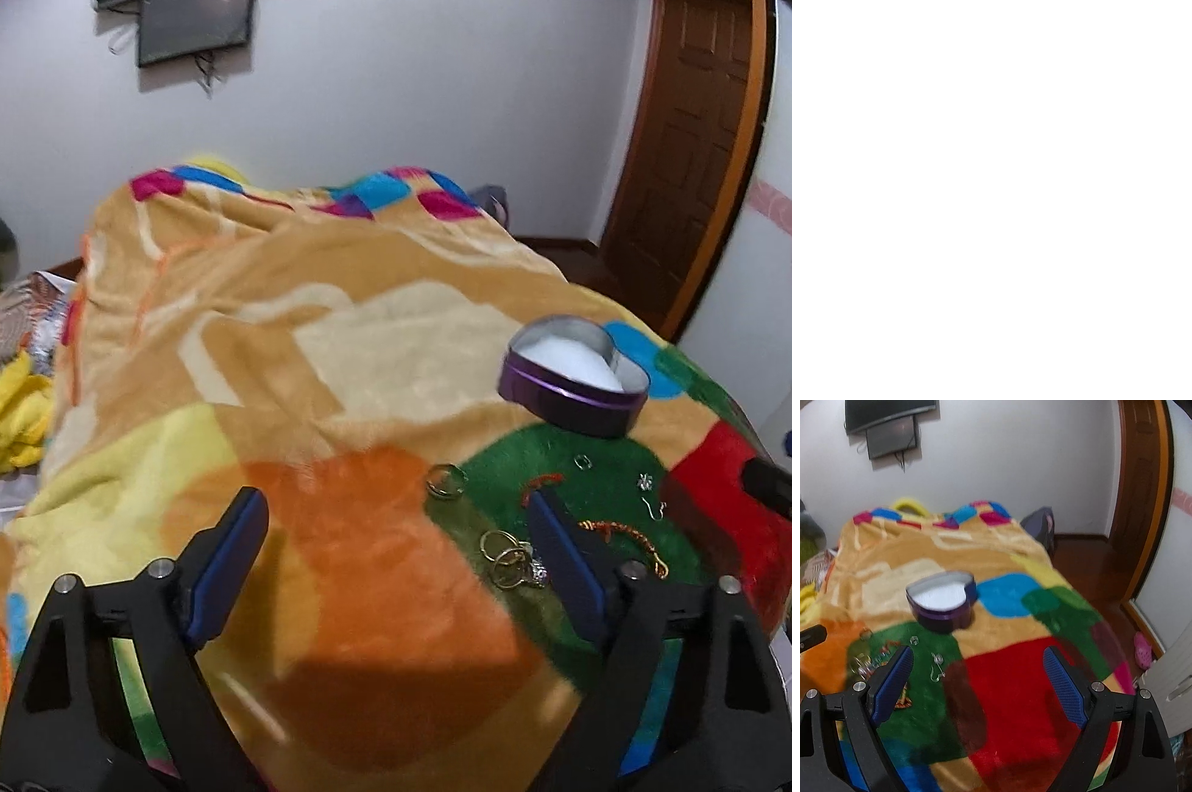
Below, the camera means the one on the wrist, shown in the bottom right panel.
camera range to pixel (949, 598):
0.25 m
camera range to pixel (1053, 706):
0.15 m
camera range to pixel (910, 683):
0.16 m
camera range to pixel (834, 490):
0.93 m
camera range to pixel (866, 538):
0.54 m
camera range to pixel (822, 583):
0.47 m
